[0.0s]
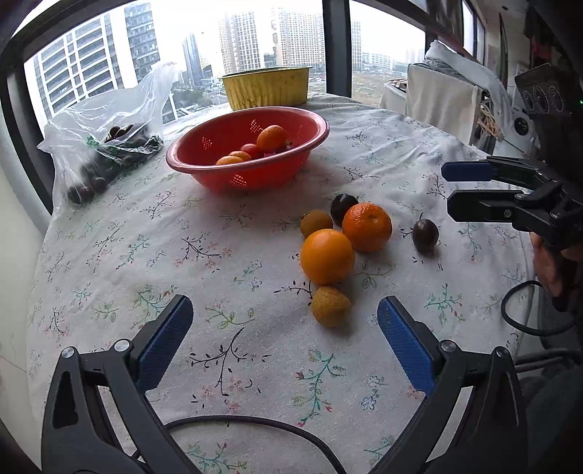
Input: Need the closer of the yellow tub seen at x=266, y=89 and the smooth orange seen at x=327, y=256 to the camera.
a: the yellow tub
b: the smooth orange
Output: b
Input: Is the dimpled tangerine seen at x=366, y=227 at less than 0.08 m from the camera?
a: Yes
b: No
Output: b
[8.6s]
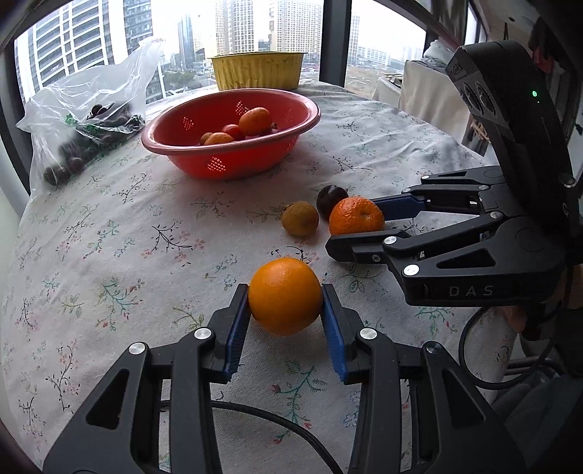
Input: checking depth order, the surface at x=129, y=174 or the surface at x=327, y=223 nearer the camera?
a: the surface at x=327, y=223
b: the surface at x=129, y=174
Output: a
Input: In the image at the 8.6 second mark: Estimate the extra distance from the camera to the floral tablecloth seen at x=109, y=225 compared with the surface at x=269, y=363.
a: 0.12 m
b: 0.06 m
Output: b
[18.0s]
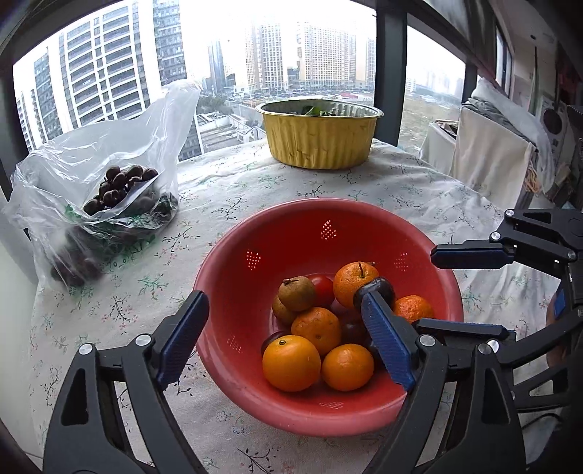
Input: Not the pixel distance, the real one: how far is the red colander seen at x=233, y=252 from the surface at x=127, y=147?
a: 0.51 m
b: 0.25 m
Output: b
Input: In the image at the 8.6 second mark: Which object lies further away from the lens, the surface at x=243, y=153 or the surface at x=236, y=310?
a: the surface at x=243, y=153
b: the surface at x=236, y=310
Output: a
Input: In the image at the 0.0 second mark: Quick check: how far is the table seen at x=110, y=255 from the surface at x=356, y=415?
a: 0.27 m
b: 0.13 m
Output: a
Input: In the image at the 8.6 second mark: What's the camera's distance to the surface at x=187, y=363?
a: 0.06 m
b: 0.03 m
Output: a
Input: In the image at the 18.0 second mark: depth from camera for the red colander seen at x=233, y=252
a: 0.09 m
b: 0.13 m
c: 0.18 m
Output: c
